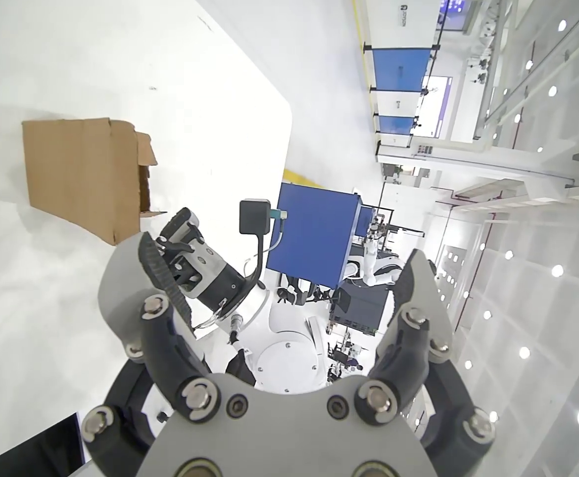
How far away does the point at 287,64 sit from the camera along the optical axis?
185.7 centimetres

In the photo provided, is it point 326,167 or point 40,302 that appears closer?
point 40,302

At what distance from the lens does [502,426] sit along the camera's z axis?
16.159ft

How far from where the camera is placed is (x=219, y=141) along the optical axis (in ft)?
1.452

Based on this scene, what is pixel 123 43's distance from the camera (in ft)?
0.841

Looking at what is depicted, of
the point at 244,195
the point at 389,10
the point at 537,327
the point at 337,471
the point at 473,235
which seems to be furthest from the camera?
the point at 473,235

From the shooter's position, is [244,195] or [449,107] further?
[449,107]

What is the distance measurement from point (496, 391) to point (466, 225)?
4.506 meters

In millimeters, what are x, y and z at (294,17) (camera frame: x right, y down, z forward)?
(40, -1707, 1765)

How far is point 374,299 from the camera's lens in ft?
18.343

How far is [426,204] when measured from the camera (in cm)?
707.8

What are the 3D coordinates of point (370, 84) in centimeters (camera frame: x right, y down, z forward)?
(163.7, -309.5, 470.7)

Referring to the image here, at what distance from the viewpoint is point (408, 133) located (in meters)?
6.208

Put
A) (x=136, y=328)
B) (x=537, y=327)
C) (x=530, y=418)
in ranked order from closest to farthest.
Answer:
(x=136, y=328) → (x=530, y=418) → (x=537, y=327)

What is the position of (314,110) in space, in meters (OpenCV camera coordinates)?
(0.270, -1.380, 2.545)

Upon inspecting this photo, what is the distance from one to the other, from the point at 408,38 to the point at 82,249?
4.774 meters

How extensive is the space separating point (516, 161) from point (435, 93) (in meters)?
2.555

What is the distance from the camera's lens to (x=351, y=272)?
2597 mm

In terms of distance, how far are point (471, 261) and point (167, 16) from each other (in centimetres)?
896.2

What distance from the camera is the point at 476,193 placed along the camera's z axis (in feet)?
22.544

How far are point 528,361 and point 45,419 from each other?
7.862 meters

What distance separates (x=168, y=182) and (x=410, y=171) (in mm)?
7953
